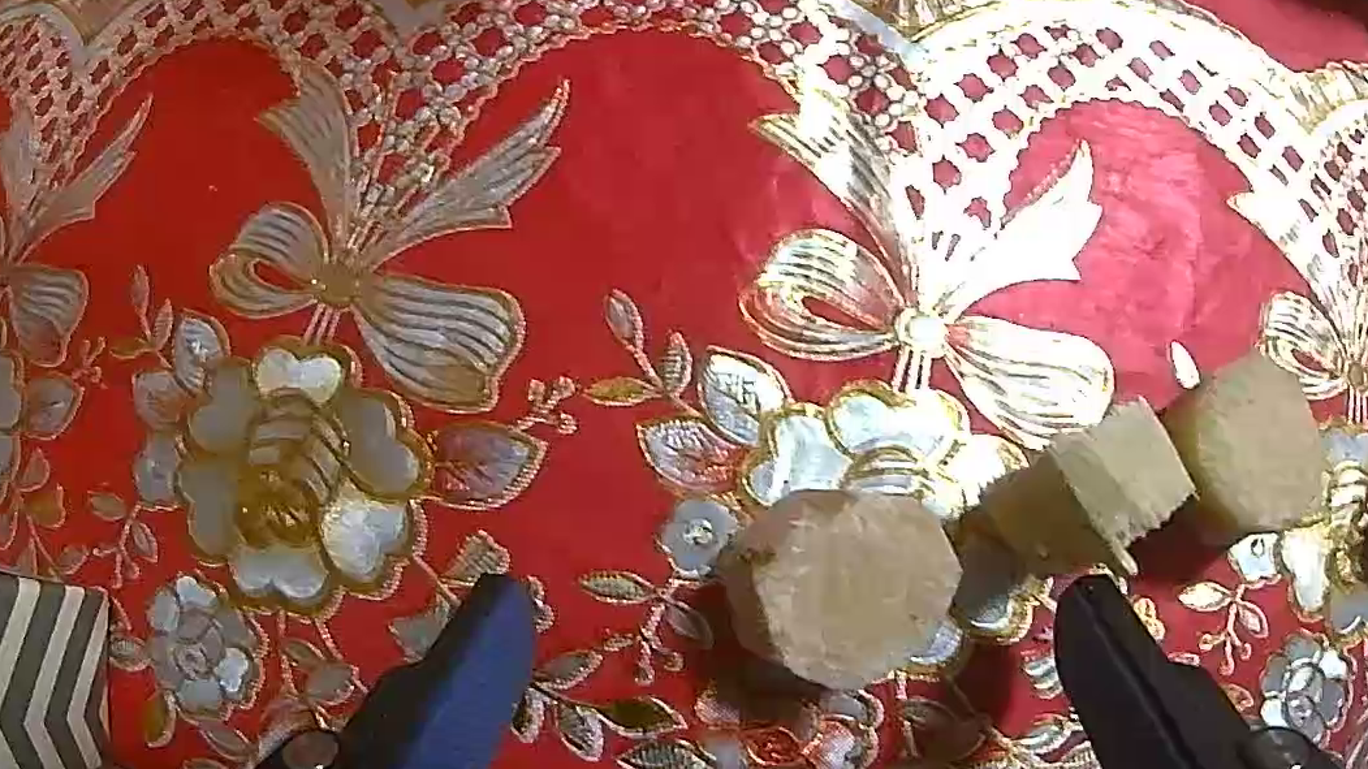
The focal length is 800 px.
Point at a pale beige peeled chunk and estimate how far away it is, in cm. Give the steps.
Location: (836, 583)
Endpoints: (751, 649), (931, 514)
Size in the image = √((931 - 751)² + (649 - 514)²) = 225 px
Physical size ≈ 3.2 cm
Depth = focal length · physical size / size in the image = 800 · 3.2 / 225 = 11.4 cm
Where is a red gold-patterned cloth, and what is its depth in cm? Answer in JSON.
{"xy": [300, 242], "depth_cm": 13.0}
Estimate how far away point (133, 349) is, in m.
0.120
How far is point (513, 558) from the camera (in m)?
0.121
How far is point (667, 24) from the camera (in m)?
0.151
